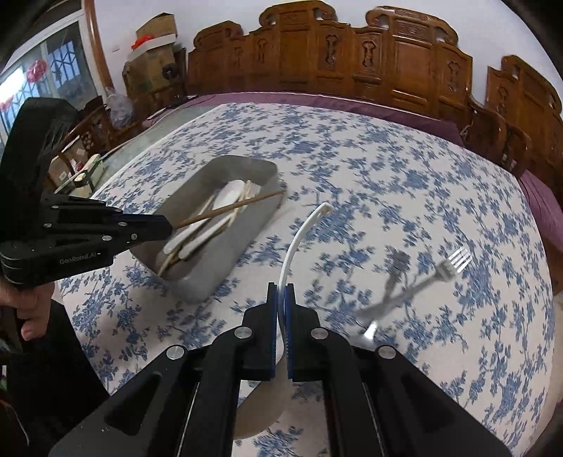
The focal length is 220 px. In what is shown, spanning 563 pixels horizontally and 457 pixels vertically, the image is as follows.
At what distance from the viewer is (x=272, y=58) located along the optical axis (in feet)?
3.459

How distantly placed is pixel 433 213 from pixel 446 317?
16.5 centimetres

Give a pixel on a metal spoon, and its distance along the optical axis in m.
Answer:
(391, 281), 0.218 m

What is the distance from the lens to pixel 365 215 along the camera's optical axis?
0.284 metres

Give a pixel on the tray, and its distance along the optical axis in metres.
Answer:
[260, 169], 0.307 metres

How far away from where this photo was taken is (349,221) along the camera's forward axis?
279 mm

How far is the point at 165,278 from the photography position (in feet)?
0.814

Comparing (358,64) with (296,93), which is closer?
(358,64)

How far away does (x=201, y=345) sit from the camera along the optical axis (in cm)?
19.4

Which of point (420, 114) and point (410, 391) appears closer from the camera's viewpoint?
point (410, 391)

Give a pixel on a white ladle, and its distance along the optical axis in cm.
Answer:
(299, 239), 16.5 cm

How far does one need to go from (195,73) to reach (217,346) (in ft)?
6.867

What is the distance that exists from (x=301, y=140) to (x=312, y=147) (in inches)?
1.68

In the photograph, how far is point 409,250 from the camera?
9.45 inches

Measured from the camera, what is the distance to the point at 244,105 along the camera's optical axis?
66.1 centimetres

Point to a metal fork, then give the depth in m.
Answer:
[440,272], 0.212 m

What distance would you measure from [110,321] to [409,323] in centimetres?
37.0

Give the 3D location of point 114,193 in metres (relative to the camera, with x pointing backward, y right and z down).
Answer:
(-0.411, -0.408, -0.107)

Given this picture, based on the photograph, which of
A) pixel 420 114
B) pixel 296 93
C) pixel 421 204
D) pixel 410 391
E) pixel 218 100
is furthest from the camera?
pixel 218 100

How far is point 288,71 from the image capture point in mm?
1069

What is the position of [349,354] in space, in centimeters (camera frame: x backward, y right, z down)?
(-6.6, 2.5, 4.1)

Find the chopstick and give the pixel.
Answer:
(228, 208)
